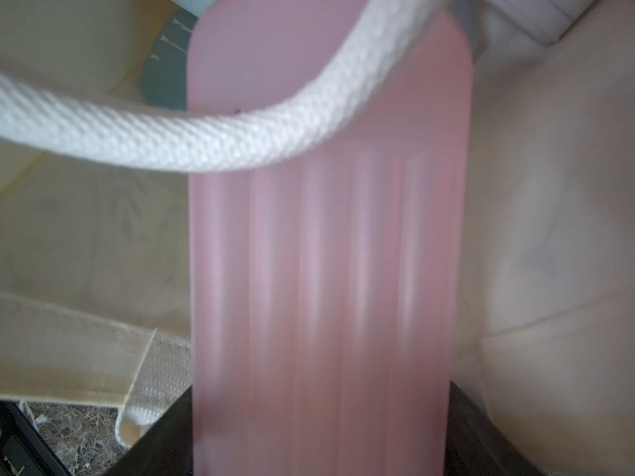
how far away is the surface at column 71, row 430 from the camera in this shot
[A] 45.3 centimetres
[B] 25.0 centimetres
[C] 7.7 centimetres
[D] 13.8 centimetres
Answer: B
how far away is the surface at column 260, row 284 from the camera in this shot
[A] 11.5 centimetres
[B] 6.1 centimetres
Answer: B
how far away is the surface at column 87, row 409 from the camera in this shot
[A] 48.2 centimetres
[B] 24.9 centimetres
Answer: B
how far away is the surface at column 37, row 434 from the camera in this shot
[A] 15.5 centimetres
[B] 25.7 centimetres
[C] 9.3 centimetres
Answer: B
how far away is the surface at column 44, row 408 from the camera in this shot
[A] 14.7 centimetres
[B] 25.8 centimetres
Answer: B
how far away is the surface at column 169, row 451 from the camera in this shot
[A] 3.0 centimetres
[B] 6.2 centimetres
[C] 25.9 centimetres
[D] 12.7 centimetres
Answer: B
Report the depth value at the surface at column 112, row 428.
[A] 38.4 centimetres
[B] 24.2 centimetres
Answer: B
